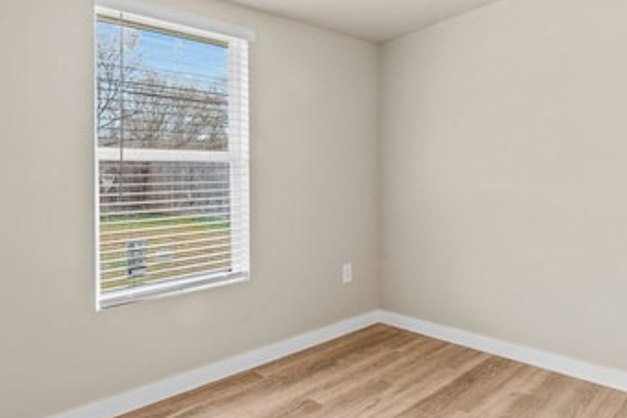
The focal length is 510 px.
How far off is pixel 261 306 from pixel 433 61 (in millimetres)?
1988

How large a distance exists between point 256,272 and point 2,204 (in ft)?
4.63

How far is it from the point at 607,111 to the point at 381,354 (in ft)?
6.35

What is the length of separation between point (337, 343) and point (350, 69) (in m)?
1.91

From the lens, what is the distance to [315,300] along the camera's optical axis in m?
3.46

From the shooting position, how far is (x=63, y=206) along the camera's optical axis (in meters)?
2.30

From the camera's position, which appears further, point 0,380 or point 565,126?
point 565,126

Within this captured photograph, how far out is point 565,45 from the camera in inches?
110

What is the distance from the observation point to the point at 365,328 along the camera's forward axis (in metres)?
3.78

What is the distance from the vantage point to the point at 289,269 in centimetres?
328

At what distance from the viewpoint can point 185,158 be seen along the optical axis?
108 inches

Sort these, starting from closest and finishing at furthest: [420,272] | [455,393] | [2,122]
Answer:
[2,122] → [455,393] → [420,272]

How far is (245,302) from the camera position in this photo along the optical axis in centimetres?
304

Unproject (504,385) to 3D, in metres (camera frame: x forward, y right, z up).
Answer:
(2.81, 1.03, -0.94)

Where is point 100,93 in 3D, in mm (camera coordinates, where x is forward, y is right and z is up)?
(2408, -1020, 561)

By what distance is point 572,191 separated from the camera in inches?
112

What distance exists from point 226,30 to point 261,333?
1.81m

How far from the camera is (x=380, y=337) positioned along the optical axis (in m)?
3.59

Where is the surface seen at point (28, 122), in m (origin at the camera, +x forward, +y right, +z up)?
(2.17, -1.22, 0.38)

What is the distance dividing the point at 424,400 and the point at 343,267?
118cm

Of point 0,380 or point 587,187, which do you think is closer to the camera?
point 0,380

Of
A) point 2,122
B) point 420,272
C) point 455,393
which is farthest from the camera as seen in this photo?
point 420,272

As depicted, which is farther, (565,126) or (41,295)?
(565,126)
